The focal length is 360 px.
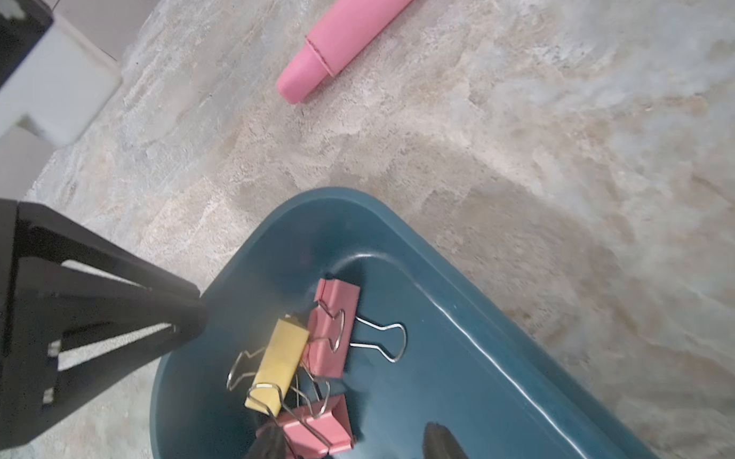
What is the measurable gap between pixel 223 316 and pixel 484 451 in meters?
0.15

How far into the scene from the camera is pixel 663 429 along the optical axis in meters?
0.16

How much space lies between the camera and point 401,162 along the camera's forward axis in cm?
23.5

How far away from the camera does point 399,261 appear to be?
0.21 metres

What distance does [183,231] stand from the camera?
0.30 m

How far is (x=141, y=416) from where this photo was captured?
26.9 cm

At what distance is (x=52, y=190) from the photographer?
398mm

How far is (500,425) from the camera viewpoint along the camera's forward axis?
17.6 centimetres

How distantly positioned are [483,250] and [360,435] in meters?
0.12

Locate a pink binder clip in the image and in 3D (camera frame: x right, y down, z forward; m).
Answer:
(319, 429), at (-0.027, 0.103, 0.195)

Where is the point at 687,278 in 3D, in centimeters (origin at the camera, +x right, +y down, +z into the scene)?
(14.3, 2.0, 16.6)

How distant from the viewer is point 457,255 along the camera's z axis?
207 mm

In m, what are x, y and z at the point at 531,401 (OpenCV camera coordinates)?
(0.078, 0.076, 0.173)

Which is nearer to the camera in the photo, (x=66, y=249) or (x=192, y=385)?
(x=66, y=249)

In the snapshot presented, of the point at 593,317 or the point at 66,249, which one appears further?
the point at 593,317

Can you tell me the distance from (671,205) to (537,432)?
0.12 metres

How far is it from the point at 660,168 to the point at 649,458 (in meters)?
0.13

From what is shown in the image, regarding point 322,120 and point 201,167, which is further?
point 201,167
